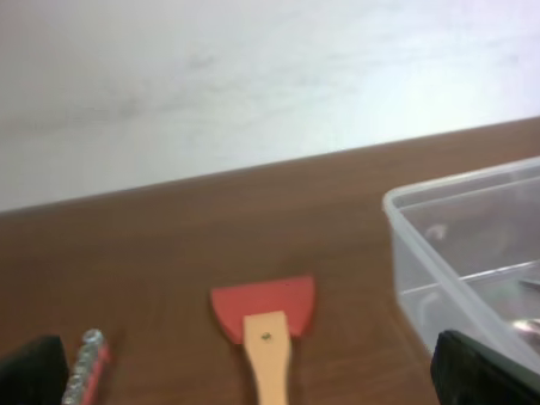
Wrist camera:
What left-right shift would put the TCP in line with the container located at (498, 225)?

Right 203 millimetres.

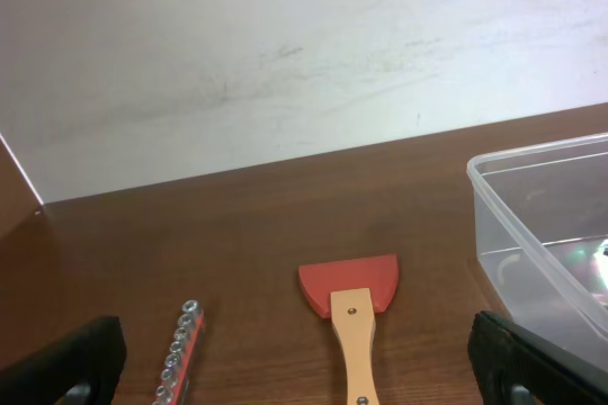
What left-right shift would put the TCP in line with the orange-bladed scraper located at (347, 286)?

Right 43 millimetres.

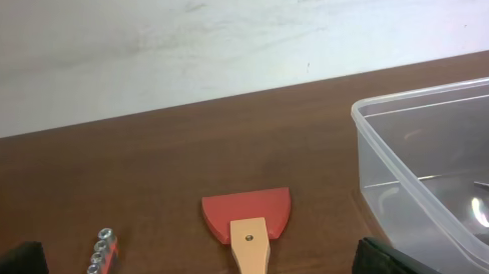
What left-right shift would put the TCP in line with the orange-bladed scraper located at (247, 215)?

Right 45 millimetres.

